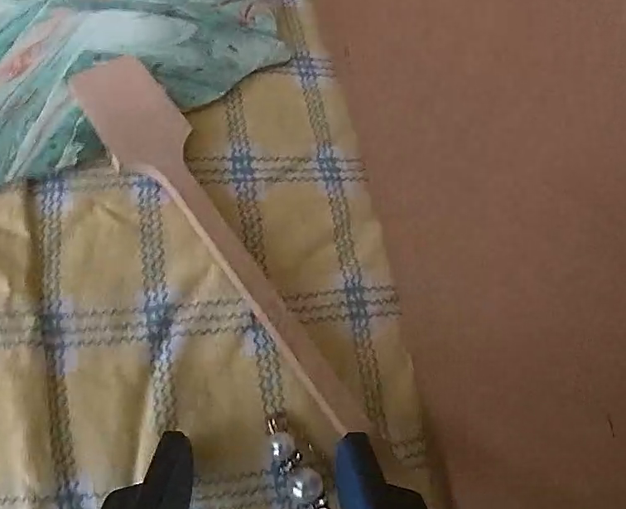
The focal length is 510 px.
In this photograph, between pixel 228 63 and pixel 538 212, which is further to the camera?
pixel 228 63

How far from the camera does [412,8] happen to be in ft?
0.453

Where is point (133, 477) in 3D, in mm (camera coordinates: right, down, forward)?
(-44, 55, 112)

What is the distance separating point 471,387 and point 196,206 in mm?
91

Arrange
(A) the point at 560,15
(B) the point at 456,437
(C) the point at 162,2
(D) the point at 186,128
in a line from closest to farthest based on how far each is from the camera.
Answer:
(A) the point at 560,15, (B) the point at 456,437, (D) the point at 186,128, (C) the point at 162,2

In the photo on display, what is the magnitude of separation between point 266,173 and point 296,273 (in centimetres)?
3.5

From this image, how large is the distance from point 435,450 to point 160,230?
0.333 ft

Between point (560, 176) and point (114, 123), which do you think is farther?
point (114, 123)

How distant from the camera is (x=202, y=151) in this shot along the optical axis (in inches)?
6.17

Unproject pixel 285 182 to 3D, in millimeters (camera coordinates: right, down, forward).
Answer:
(-9, -23, 162)

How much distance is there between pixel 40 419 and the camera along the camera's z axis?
110 mm

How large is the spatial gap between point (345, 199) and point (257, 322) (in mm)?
52

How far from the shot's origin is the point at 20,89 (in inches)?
5.58

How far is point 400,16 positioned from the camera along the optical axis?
0.475 feet

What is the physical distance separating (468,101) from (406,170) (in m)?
0.034

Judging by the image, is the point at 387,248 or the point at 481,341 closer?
the point at 481,341

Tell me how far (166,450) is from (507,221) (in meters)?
0.093

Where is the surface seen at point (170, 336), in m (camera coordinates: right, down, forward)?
(-0.037, 0.021, 0.131)

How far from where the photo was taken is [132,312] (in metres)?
0.130

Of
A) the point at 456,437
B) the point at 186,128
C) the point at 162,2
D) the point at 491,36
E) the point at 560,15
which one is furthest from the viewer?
the point at 162,2

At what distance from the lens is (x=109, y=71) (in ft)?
0.501

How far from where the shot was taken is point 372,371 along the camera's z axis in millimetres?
146

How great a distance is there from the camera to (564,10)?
8.8 centimetres
